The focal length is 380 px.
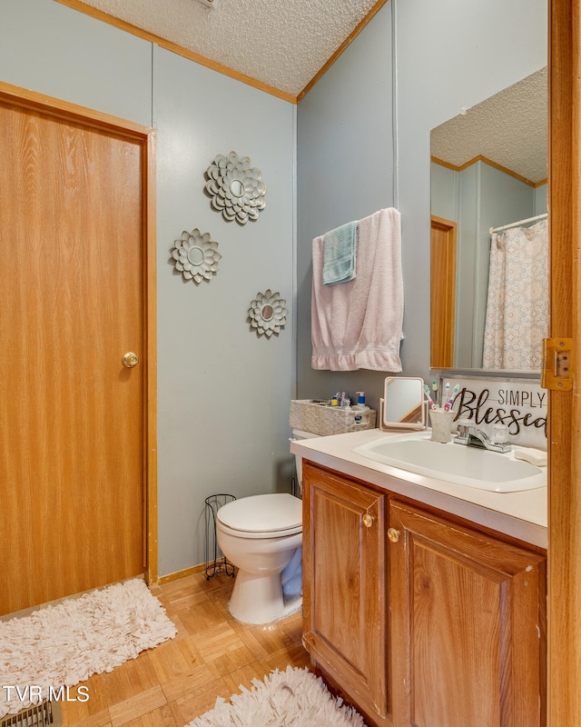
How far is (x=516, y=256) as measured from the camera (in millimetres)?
1175

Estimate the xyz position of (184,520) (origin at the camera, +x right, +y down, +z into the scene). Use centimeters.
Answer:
(-51, 76, 184)

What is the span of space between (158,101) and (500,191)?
1530 millimetres

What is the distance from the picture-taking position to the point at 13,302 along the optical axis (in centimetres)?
151

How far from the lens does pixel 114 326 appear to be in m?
1.72

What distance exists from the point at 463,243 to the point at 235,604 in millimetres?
1671

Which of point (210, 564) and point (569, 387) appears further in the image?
point (210, 564)

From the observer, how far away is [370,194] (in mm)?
1671

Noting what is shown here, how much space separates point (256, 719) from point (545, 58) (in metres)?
2.08

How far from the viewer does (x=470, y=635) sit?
0.75m

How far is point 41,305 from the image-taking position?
1.57 meters

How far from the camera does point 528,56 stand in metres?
1.13

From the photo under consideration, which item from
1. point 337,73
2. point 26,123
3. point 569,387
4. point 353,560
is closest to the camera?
point 569,387

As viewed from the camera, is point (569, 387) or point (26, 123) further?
point (26, 123)

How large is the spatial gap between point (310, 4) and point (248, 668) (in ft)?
8.54

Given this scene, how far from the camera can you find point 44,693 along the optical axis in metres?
1.19

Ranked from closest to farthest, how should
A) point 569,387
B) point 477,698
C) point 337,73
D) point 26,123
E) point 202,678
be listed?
point 569,387, point 477,698, point 202,678, point 26,123, point 337,73

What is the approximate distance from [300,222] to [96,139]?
1034 millimetres

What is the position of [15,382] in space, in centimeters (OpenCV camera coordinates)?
(-111, 7, 153)

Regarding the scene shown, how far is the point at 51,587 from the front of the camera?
62.7 inches

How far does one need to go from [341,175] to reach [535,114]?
33.9 inches

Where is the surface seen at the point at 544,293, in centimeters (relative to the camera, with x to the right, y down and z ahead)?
(74, -20, 110)

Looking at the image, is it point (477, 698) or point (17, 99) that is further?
point (17, 99)
